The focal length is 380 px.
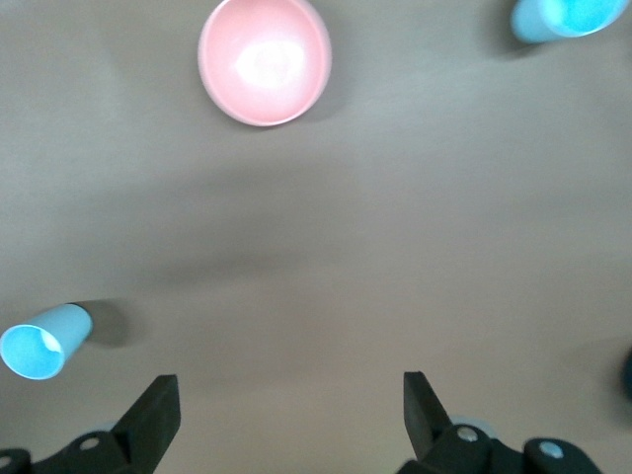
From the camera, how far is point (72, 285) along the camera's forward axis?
535 millimetres

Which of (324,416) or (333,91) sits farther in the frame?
(324,416)

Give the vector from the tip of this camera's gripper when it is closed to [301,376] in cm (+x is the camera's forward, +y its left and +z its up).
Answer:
(40.7, 1.4, -14.7)

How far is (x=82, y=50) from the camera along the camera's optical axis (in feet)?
1.48

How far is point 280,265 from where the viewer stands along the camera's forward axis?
0.52m

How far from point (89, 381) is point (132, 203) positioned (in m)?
0.30

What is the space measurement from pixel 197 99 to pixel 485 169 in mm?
367

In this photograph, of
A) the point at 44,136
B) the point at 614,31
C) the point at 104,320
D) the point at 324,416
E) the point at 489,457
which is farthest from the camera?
the point at 324,416

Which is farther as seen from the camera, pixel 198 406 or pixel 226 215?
pixel 198 406

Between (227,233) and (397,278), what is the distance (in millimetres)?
238

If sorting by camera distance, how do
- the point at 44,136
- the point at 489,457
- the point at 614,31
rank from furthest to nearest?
the point at 44,136, the point at 614,31, the point at 489,457

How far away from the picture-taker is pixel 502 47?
43.9 centimetres

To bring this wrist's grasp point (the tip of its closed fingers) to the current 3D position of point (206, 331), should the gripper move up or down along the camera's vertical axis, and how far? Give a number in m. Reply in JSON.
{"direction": "down", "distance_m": 0.075}

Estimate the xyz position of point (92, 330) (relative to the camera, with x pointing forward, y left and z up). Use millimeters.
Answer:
(555, 331, -134)

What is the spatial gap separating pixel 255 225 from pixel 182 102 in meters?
0.18

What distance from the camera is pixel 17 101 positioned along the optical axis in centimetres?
46.7

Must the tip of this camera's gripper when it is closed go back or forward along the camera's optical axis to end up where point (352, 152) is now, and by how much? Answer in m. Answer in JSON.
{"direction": "forward", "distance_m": 0.313}

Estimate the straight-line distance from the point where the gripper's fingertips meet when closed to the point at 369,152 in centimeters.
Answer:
36.2

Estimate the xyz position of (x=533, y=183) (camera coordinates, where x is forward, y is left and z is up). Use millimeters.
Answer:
(481, -273, 70)

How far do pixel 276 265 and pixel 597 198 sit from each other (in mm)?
426

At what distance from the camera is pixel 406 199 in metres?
0.49

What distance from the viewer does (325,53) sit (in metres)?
0.40

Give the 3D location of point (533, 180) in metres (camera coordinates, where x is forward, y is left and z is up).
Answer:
(0.480, -0.272, 0.074)

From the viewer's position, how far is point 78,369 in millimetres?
576

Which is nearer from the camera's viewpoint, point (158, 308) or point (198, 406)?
point (158, 308)

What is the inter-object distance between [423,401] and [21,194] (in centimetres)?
57.8

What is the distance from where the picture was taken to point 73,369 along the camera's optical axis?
576 mm
